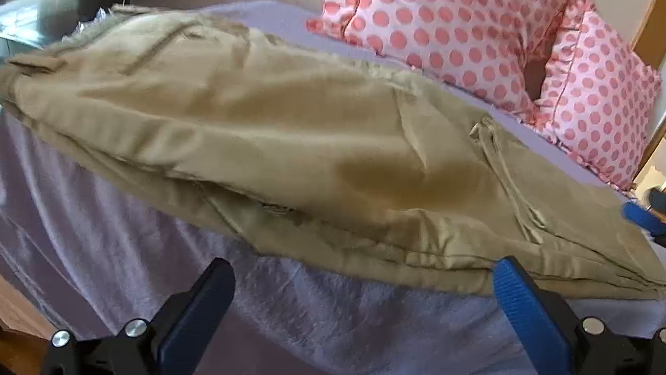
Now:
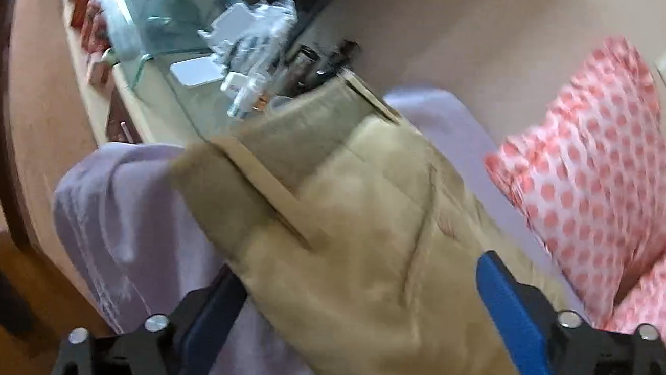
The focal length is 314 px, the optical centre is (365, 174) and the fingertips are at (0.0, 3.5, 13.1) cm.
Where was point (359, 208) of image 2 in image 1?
[101, 49]
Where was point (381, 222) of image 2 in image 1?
[118, 48]
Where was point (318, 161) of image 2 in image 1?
[80, 47]
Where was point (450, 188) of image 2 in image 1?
[215, 28]
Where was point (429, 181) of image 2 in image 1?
[177, 23]
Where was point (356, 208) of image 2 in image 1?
[98, 50]
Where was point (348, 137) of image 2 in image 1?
[107, 30]
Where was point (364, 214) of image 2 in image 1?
[105, 50]
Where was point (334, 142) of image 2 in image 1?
[94, 36]
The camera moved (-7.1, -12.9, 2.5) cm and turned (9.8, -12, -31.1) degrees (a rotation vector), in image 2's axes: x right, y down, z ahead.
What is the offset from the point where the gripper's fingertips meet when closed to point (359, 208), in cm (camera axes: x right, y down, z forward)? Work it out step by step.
Same point in image 1: (101, 49)
Lens distortion: too large to triangulate
Depth ~ 14.2 cm
Right of the camera = (x - centre x) * depth / focal length = (359 - 365) * 14.2 / 314 = -0.3 cm
Down from the camera = (y - centre y) * depth / focal length = (208 - 174) * 14.2 / 314 = 1.5 cm
Offset = (right, down, depth) - fingertips = (-0.3, 1.5, 14.2) - (0.0, 3.5, 13.1) = (-0.3, -2.0, 1.1) cm
Would closing now pinch that exact spot? no
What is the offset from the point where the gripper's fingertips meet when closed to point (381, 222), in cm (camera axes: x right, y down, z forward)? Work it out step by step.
Same point in image 1: (118, 48)
Lens distortion: too large to triangulate
Depth ~ 14.6 cm
Right of the camera = (x - centre x) * depth / focal length = (381 - 365) * 14.6 / 314 = 0.7 cm
Down from the camera = (y - centre y) * depth / focal length = (222 - 174) * 14.6 / 314 = 2.2 cm
Offset = (right, down, depth) - fingertips = (0.7, 2.2, 14.6) - (0.0, 3.5, 13.1) = (0.7, -1.3, 1.5) cm
Would closing now pinch that exact spot? no
